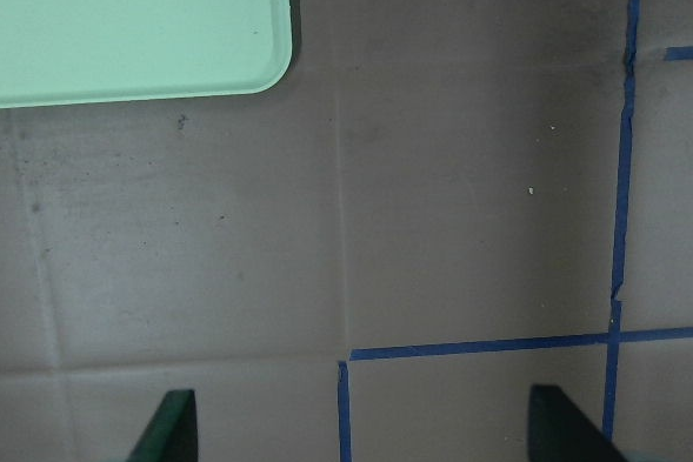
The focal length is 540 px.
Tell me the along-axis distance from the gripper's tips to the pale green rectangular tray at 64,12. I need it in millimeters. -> 265mm
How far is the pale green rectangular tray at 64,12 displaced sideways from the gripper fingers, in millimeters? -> left by 204mm
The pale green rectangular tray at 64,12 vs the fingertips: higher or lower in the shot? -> higher
